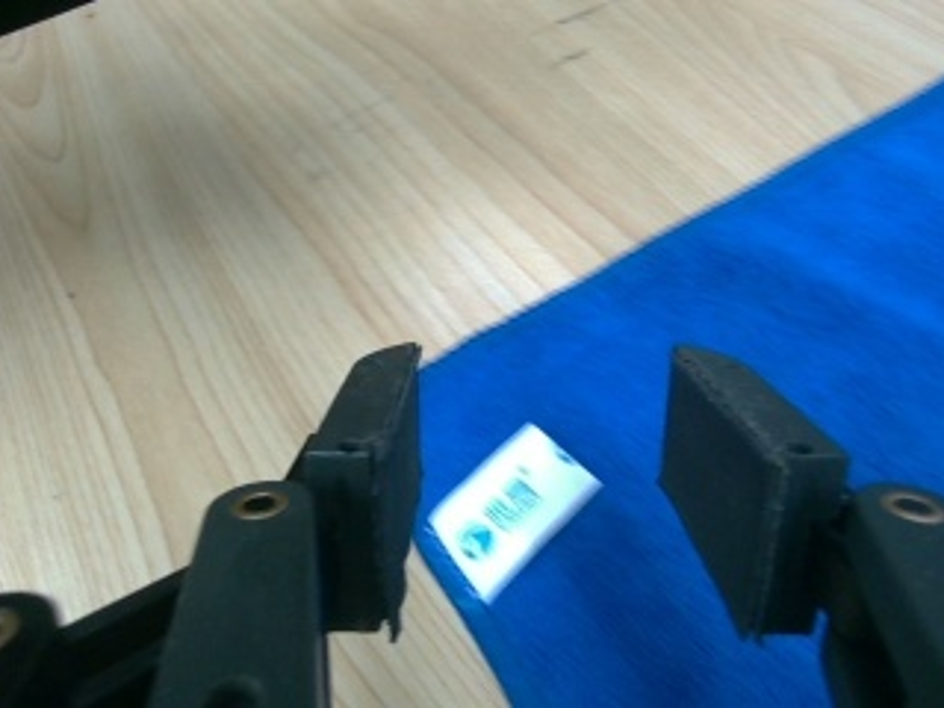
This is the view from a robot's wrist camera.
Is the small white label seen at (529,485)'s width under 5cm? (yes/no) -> yes
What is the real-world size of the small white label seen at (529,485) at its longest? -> 3.5cm
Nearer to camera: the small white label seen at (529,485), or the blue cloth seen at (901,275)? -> the small white label
